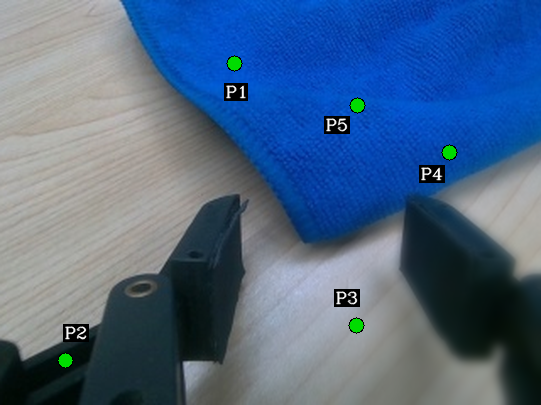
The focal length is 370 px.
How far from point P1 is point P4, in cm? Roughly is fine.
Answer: 8
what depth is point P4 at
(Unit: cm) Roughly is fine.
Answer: 10
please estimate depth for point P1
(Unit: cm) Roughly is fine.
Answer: 14
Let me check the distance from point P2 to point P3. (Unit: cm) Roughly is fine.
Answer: 7
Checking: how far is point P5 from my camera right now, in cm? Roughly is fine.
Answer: 11
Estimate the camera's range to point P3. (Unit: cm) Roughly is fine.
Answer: 11
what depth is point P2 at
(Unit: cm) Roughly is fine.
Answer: 6
